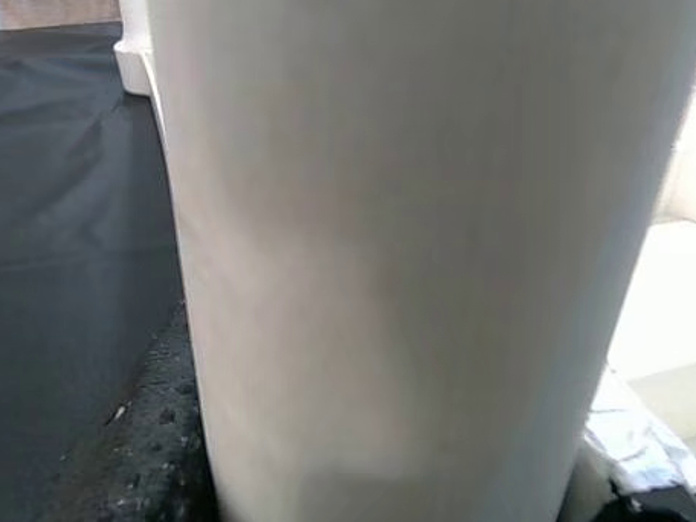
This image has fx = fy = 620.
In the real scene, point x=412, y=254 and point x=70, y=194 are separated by thirty-seven centimetres, point to point.
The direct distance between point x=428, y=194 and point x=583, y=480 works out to three centimetres.
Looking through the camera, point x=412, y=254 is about five centimetres away.
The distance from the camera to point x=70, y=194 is thirty-seven centimetres.
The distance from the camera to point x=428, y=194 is five centimetres.
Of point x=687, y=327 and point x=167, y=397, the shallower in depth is point x=167, y=397.
